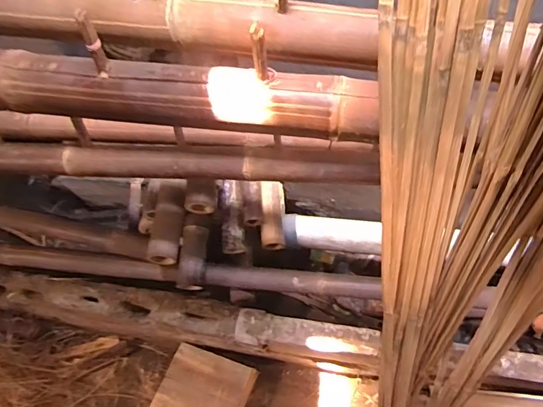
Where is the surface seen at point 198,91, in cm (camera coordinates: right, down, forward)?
(-7.7, -12.3, 55.2)

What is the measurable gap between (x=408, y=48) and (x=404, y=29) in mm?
18

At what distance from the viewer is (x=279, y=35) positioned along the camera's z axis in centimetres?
58.3

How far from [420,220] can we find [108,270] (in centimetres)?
121.7

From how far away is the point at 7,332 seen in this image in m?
1.63

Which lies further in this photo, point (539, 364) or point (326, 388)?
point (326, 388)

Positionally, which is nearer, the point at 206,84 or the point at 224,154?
the point at 206,84

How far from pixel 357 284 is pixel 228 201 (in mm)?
469

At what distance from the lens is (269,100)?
530mm

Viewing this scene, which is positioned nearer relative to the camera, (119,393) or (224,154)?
(224,154)

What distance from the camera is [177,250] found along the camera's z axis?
132.2 cm

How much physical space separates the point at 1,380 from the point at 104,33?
1.42 metres

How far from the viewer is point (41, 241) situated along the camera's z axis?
88.35 inches

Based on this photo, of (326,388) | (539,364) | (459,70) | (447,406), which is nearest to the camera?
(459,70)

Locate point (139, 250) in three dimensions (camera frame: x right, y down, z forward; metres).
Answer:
(-0.406, 0.160, 1.512)

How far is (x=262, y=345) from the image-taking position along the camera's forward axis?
52.81 inches

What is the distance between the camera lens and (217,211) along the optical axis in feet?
4.64

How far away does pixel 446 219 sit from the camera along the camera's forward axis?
0.54m

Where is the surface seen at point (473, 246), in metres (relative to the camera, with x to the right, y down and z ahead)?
(0.268, 0.056, 0.555)

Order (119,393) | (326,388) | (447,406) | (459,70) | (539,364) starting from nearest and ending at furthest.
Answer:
(459,70), (447,406), (539,364), (326,388), (119,393)

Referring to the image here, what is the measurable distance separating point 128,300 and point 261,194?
1.849 feet

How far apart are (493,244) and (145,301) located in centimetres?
121.6

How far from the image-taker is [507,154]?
45.2 cm
